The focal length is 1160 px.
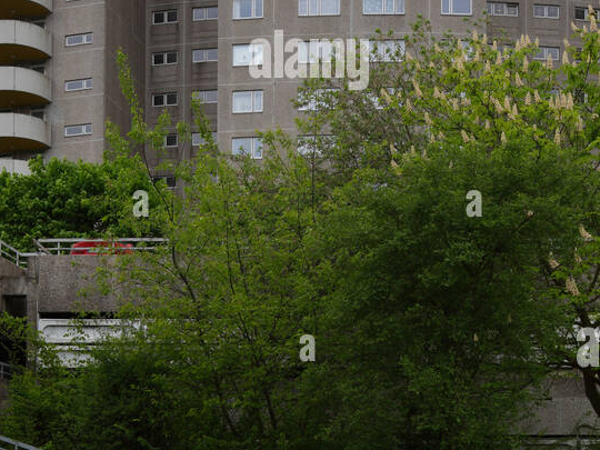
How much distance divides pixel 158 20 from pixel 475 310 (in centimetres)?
5082

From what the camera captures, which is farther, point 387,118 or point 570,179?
point 387,118

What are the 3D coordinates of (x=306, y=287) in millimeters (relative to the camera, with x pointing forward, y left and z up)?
(20625, -109, -1083)

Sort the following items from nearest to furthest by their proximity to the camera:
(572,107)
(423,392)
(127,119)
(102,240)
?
(423,392) < (572,107) < (102,240) < (127,119)

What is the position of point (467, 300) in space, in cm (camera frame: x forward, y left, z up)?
(1818, -260, -116)

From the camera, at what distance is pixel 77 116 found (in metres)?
59.4

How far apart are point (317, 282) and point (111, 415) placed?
18.2 ft

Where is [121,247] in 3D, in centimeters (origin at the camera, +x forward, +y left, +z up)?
(2571, 393, -47)

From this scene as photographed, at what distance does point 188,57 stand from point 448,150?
47.3 m

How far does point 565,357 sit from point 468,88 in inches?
217

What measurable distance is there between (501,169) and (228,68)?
38.8m

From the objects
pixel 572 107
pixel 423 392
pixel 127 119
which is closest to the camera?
pixel 423 392

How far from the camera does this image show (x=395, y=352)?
18.5m

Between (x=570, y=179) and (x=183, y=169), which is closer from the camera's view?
(x=570, y=179)

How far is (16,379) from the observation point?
2704 centimetres

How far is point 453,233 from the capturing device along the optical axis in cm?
1810

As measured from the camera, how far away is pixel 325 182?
79.8 feet

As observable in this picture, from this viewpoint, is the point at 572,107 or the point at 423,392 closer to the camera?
the point at 423,392

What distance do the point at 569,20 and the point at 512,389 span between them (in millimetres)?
49151

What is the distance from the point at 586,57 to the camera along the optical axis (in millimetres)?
22649

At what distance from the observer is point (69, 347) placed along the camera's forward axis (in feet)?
86.6

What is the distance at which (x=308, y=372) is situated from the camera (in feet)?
65.2

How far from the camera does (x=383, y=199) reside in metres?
18.9
